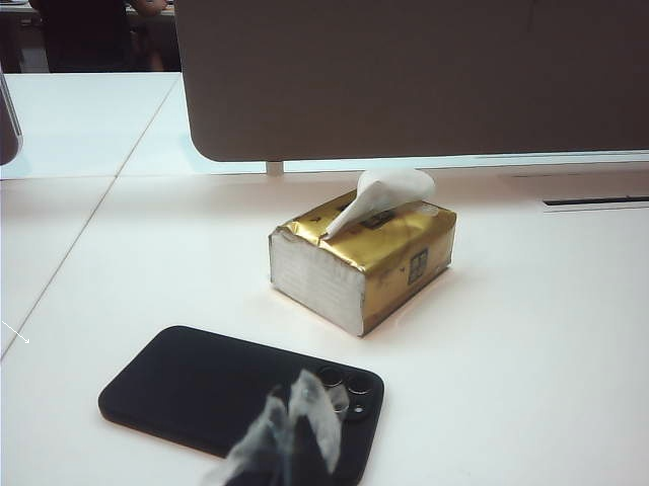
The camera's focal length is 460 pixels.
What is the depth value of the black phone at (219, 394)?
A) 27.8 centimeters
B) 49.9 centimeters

A

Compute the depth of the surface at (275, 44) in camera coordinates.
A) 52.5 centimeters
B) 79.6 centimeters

A

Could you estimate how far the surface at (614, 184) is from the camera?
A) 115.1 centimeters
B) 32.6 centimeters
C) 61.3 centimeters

C

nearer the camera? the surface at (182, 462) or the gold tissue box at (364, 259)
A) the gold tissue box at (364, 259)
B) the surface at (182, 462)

B

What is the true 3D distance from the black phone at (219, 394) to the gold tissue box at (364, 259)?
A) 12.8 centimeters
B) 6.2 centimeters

A

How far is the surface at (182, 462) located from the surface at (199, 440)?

1.3 centimeters

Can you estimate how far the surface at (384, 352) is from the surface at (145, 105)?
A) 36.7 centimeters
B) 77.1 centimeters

B

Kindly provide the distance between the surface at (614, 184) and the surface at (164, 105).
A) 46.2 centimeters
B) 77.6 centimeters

B

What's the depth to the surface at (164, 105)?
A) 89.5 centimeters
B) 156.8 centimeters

A

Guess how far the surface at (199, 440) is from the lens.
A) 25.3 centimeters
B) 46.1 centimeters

A

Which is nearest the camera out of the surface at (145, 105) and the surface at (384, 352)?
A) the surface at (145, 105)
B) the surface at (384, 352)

B

